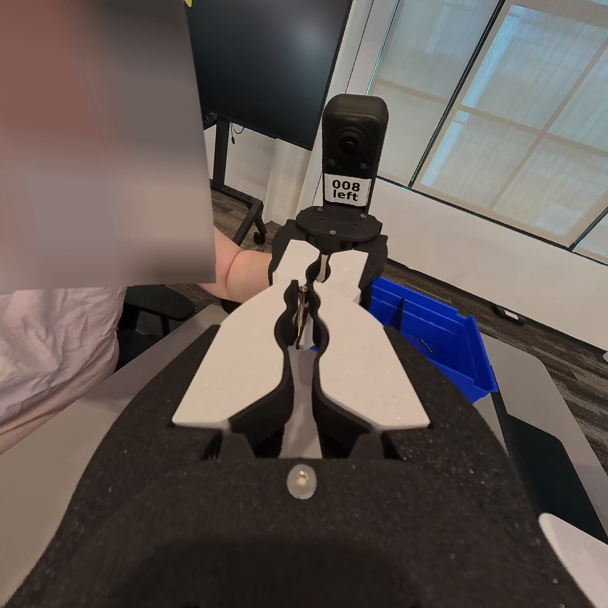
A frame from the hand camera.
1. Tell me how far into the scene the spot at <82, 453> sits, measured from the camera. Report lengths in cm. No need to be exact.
27cm
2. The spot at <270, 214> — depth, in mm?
2832mm
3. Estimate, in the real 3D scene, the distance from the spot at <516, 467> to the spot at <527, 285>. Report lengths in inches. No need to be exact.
114in
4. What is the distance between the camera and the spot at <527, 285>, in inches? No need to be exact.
100in
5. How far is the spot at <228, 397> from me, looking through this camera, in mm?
68mm
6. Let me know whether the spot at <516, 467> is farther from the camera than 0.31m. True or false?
True
